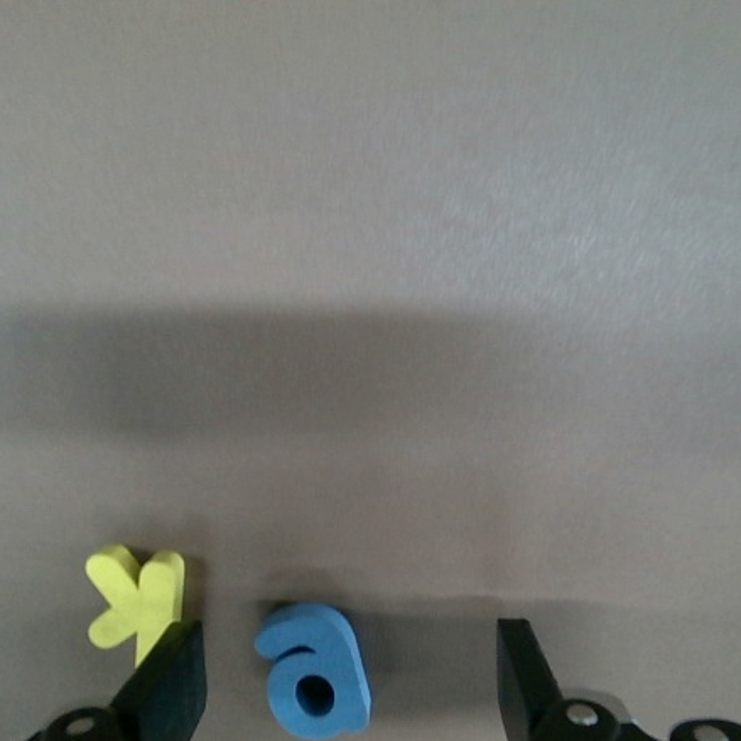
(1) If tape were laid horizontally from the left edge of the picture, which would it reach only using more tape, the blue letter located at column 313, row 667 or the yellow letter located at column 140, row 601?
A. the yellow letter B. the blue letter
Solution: B. the blue letter
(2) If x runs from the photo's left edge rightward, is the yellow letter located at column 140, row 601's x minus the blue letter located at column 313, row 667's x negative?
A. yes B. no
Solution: A. yes
